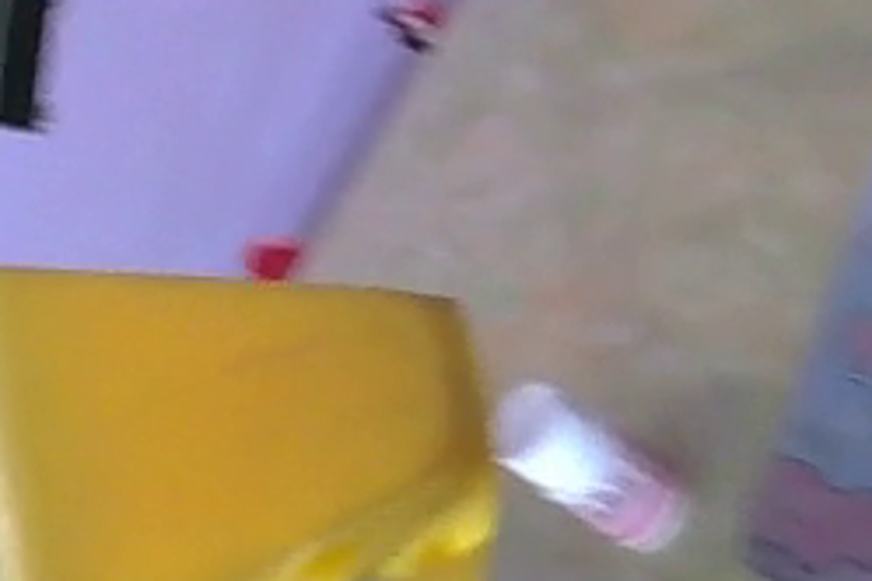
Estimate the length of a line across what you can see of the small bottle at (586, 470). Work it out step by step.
Real size ≈ 2.5 cm
Edges: (560, 506), (615, 433)
Apparent size = √((615 − 560)² + (506 − 433)²) = 91 px
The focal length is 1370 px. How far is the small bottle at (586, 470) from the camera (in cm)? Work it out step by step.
Depth = focal length × real size ÷ apparent size = 1370 × 2.5 ÷ 91 = 37.6 cm
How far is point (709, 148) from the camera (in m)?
0.48
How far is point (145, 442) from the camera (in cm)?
9.9
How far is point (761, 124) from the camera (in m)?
0.46
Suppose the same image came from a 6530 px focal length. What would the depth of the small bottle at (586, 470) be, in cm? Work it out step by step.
Depth = focal length × real size ÷ apparent size = 6530 × 2.5 ÷ 91 = 179.4 cm
